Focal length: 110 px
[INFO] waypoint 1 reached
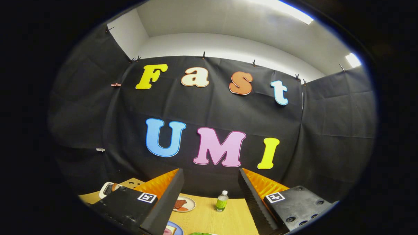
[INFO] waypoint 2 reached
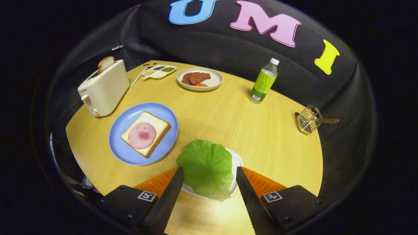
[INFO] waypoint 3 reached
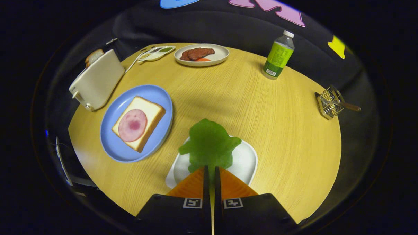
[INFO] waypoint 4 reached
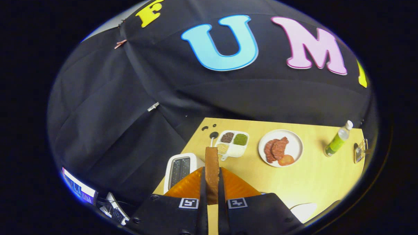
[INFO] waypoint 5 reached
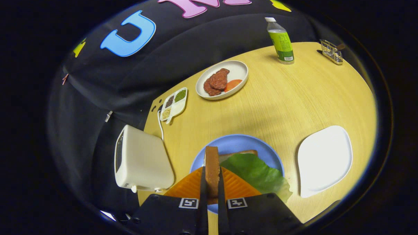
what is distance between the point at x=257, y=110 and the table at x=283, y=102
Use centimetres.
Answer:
The distance separating the point at x=257, y=110 and the table at x=283, y=102 is roughly 7.1 centimetres.
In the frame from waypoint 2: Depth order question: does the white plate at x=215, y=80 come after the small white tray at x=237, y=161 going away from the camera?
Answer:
yes
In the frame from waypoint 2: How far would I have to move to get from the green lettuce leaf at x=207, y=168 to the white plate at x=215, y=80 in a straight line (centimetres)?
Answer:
The green lettuce leaf at x=207, y=168 and the white plate at x=215, y=80 sit about 42.1 centimetres from each other.
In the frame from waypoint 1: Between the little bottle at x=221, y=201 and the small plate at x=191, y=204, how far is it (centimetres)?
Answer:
Measured point to point, the small plate at x=191, y=204 and the little bottle at x=221, y=201 are 23.1 centimetres apart.
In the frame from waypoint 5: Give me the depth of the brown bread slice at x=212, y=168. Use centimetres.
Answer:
From the lens, the brown bread slice at x=212, y=168 is about 12.1 centimetres away.
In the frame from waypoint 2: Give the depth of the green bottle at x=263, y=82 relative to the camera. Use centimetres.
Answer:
Measured from the camera, the green bottle at x=263, y=82 is 34.9 centimetres away.
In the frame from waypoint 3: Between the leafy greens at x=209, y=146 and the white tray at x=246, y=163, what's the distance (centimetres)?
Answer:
The distance of the leafy greens at x=209, y=146 from the white tray at x=246, y=163 is about 8.6 centimetres.
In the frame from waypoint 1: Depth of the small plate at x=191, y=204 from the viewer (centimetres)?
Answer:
The small plate at x=191, y=204 appears at a camera distance of 52.3 centimetres.
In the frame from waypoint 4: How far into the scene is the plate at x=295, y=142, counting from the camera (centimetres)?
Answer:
As far as I can tell, the plate at x=295, y=142 is 38.8 centimetres from the camera.
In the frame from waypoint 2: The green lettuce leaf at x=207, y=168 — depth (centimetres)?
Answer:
Measured from the camera, the green lettuce leaf at x=207, y=168 is 21.6 centimetres away.
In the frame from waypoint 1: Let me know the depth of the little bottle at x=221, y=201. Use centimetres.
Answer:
The little bottle at x=221, y=201 has a depth from the camera of 45.9 centimetres.
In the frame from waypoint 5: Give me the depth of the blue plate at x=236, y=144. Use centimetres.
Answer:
Seen from the camera, the blue plate at x=236, y=144 lies at a depth of 23.2 centimetres.
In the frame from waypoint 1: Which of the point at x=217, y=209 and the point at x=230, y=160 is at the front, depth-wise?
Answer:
Looking at the point at x=217, y=209 and the point at x=230, y=160, what sits nearer the lens is the point at x=217, y=209.
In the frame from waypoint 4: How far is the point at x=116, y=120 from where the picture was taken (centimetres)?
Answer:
From where the picture was taken, the point at x=116, y=120 is about 62.7 centimetres away.
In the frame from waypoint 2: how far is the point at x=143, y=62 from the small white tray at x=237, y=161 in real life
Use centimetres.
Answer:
The distance separating the small white tray at x=237, y=161 and the point at x=143, y=62 is roughly 110.2 centimetres.
